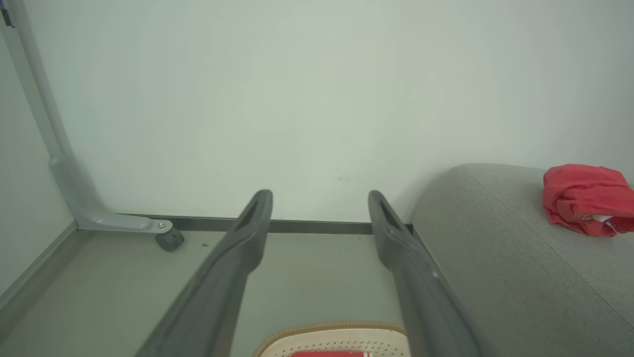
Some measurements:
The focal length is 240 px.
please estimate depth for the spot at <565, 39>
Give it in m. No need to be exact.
0.51
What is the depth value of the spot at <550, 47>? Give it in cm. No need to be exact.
52
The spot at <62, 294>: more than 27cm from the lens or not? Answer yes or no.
Yes.
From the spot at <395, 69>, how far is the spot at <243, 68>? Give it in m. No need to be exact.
0.31
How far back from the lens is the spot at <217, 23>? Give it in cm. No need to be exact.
42
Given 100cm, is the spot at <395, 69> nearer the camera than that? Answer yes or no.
Yes.
